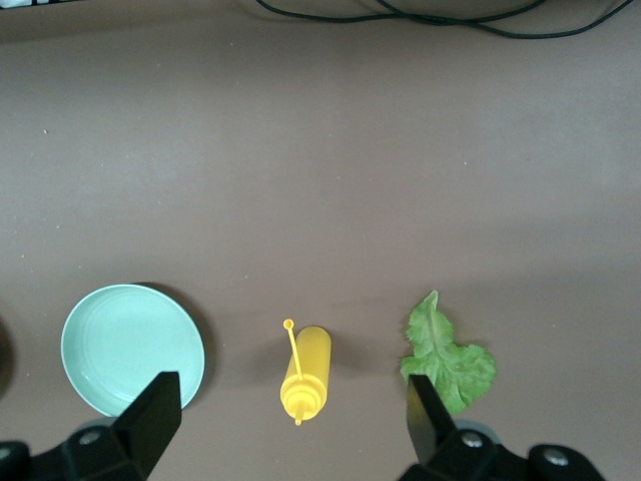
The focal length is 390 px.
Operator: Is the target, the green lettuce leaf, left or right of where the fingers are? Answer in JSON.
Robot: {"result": "right"}
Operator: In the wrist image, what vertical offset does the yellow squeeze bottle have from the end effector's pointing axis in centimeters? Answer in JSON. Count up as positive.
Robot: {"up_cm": -11.1}
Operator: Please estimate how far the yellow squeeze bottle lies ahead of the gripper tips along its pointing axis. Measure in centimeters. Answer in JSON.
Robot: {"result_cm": 20.6}
